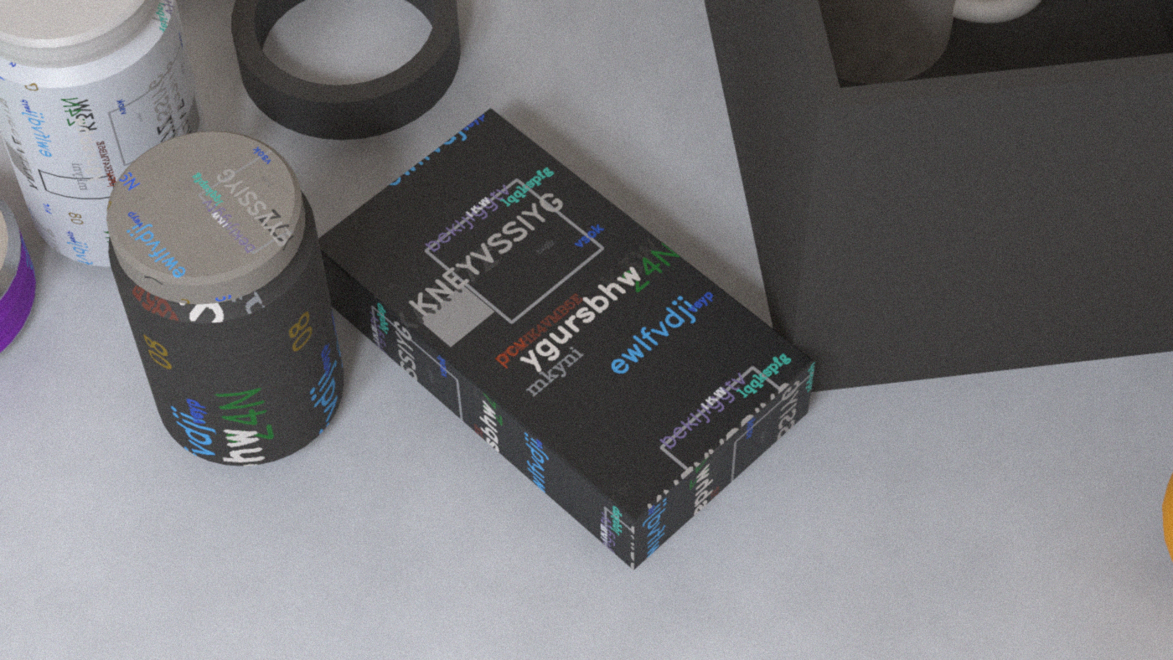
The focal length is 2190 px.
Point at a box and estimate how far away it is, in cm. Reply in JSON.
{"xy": [565, 334], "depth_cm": 81.2}
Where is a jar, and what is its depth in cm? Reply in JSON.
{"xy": [226, 296], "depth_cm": 73.4}
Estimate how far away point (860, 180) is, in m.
0.733
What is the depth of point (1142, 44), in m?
0.933
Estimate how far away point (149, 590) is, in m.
0.796
